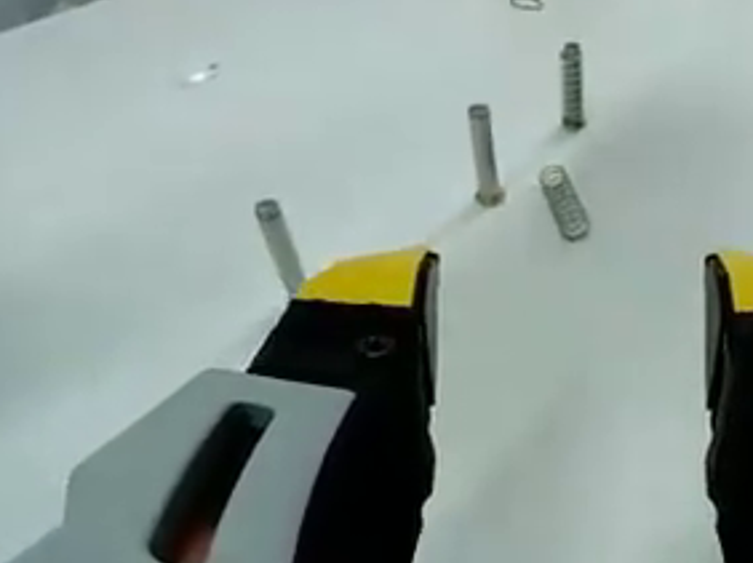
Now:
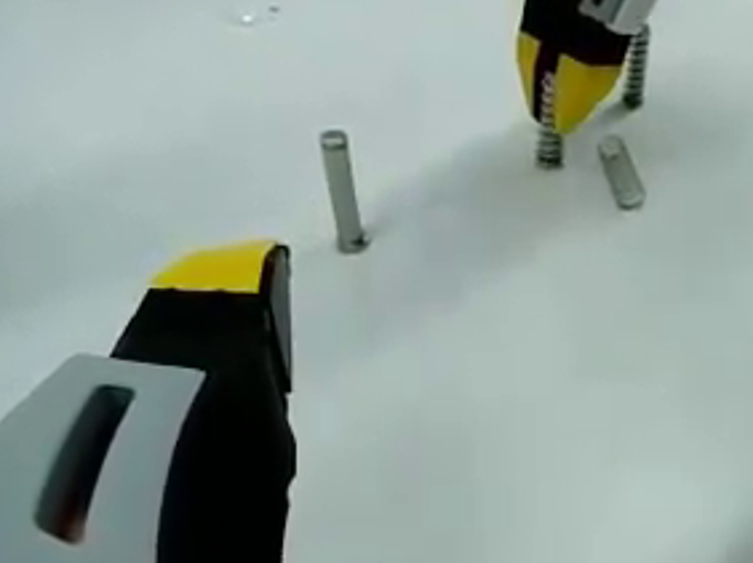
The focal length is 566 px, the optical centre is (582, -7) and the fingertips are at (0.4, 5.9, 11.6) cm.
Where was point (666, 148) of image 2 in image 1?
[611, 168]
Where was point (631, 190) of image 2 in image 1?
[575, 220]
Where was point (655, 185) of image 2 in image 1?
[600, 212]
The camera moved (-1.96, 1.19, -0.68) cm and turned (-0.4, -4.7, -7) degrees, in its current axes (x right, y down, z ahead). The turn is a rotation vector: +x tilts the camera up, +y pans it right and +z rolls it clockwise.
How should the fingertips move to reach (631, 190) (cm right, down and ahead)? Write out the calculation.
In image 1: (575, 220)
Lens distortion: too large to triangulate
Depth by eye ≈ 28.0 cm
Right of the camera ≈ 2.6 cm
Down from the camera ≈ 10.2 cm
Offset = (right, down, depth) − fingertips = (2.6, 10.2, 28.0) − (0.4, 5.9, 11.6) = (2.2, 4.3, 16.4) cm
Would closing now pinch that exact spot? no
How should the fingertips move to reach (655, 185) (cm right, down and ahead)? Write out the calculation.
In image 1: (600, 212)
Lens distortion: too large to triangulate
Depth by eye ≈ 29.5 cm
Right of the camera ≈ 4.0 cm
Down from the camera ≈ 10.5 cm
Offset = (right, down, depth) − fingertips = (4.0, 10.5, 29.5) − (0.4, 5.9, 11.6) = (3.6, 4.6, 17.9) cm
Would closing now pinch that exact spot? no
